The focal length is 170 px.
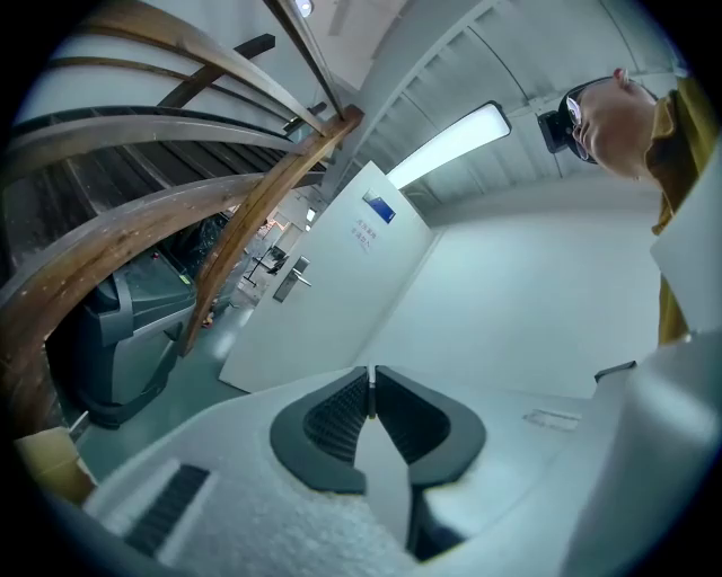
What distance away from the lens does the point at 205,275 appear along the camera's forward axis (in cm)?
85.2

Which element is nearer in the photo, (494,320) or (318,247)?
(494,320)

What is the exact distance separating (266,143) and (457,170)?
4.941ft

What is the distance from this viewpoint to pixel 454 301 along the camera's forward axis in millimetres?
975

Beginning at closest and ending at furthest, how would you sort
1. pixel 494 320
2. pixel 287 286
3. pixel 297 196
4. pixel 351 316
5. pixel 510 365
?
1. pixel 510 365
2. pixel 494 320
3. pixel 287 286
4. pixel 351 316
5. pixel 297 196

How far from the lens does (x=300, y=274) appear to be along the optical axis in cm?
106.8

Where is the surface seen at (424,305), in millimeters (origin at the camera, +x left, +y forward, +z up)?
(-437, 1140, -133)

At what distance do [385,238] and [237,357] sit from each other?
1395mm

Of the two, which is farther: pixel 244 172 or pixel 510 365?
pixel 244 172

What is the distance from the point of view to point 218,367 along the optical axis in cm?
107.6

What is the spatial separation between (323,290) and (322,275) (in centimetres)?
10.3

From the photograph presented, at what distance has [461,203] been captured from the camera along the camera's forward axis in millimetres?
1431

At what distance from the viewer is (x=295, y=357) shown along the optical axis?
3.810ft

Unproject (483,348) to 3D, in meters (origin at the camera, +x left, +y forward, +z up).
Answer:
(-0.585, 0.692, -0.299)

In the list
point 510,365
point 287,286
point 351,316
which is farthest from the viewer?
point 351,316

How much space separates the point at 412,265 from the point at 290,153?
4.091ft

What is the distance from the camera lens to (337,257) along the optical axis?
1.15m

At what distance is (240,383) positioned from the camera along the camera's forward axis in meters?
1.02

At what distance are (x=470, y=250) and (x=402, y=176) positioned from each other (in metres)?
0.87

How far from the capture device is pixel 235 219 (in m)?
0.86

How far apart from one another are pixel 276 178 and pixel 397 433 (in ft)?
4.16

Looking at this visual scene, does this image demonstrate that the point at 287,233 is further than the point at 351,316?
Yes

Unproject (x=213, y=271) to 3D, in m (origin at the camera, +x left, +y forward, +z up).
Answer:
(0.930, 0.869, 0.100)
